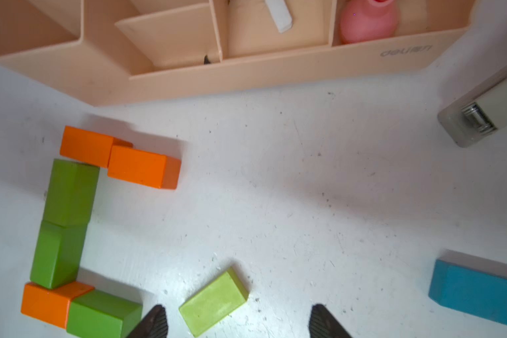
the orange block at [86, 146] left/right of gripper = Left.
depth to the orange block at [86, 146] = 218 mm.
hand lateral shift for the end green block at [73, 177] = Left: 169 mm.
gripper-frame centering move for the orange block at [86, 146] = Left: 154 mm; up: 26 mm.
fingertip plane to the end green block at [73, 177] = 140 mm.
